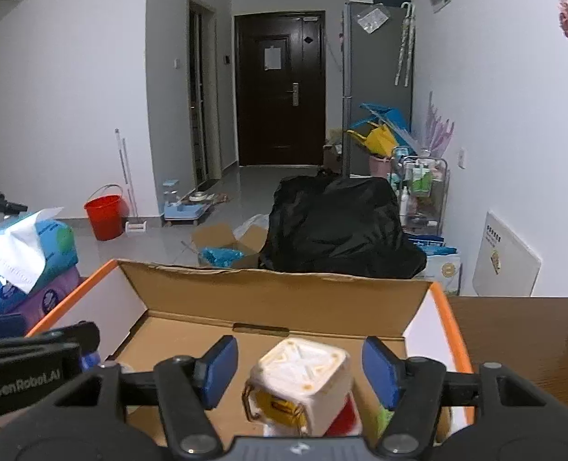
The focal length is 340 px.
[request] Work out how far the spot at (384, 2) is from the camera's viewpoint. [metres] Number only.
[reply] 2.301
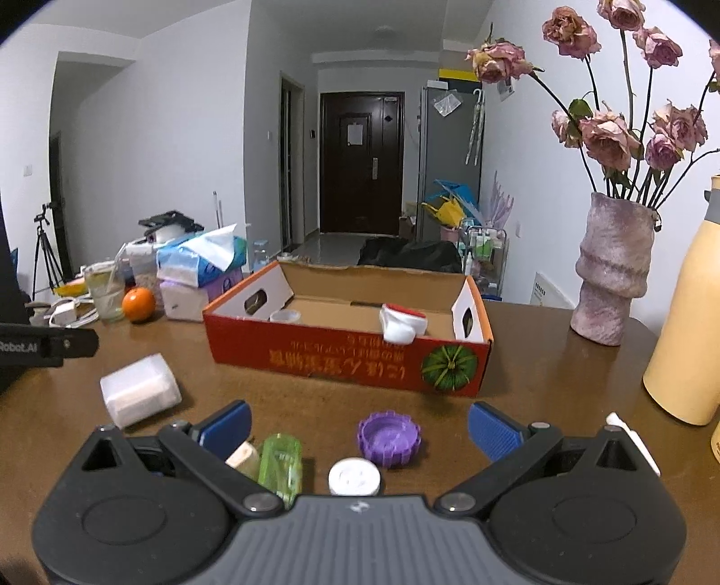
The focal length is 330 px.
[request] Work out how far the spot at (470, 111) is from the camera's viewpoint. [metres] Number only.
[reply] 2.412
